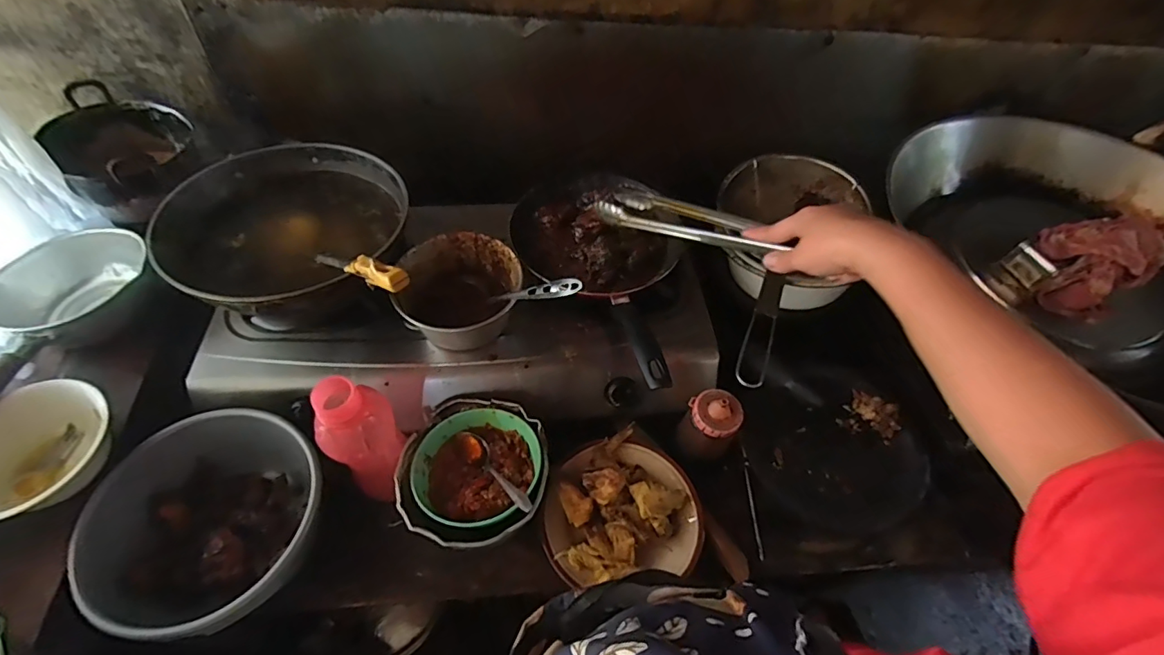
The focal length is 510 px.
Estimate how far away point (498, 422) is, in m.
0.608
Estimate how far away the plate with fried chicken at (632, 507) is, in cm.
64.6
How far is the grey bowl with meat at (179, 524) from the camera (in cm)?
60.6
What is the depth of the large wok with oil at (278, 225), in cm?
69.3
